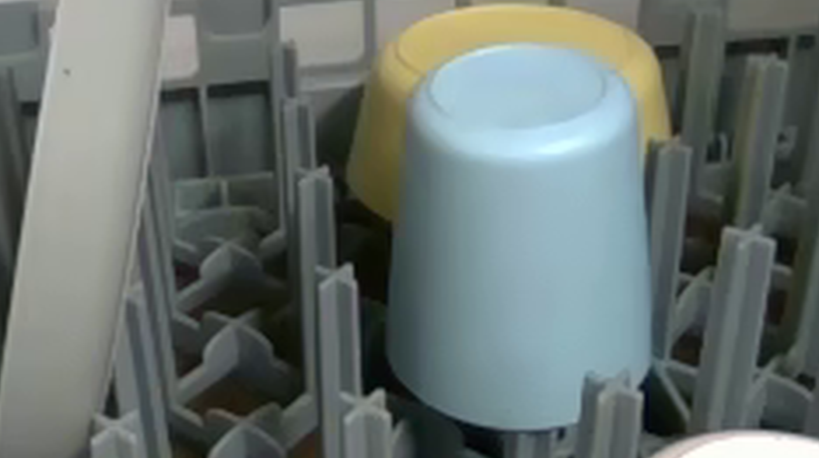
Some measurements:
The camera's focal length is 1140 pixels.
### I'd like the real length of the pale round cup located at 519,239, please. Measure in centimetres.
Approx. 10.2 centimetres.

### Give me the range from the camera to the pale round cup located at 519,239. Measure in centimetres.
Approx. 27.8 centimetres.

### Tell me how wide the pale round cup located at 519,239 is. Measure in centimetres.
Approx. 6.4 centimetres.

